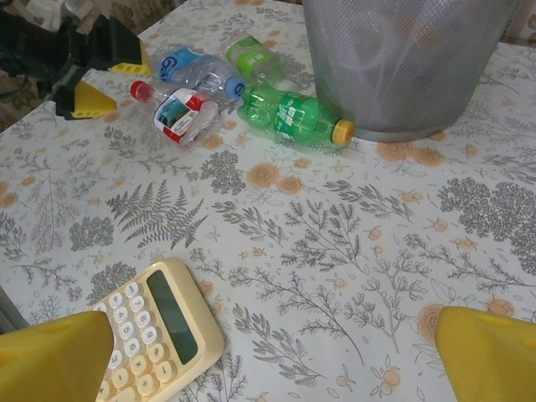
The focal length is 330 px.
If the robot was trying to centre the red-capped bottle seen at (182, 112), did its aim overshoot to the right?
yes
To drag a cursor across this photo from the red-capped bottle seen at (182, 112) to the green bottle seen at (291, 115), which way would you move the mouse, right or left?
right
